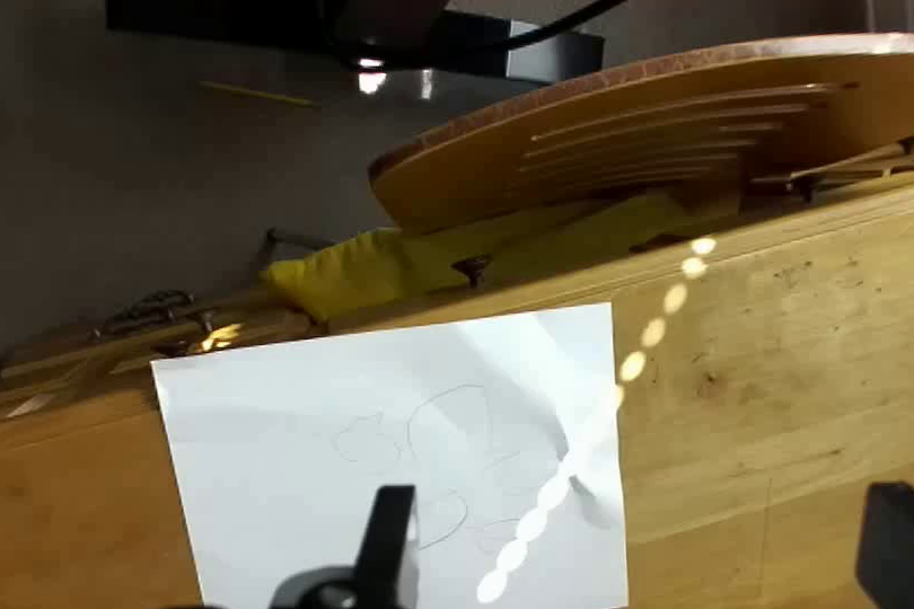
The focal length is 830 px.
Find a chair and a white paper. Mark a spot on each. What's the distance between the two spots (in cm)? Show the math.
Chair: at (711, 124), depth ≈ 53.8 cm
White paper: at (394, 440), depth ≈ 51.8 cm
Offset in the image plane ≈ 28.9 cm
Depth offset = 53.8 - 51.8 = 2.0 cm
Distance = √(offset in the image plane² + depth offset²) = √(28.9² + 2.0²) = 29.0 cm
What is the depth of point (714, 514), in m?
0.58
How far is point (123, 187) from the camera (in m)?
1.13
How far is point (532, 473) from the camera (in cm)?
54.3
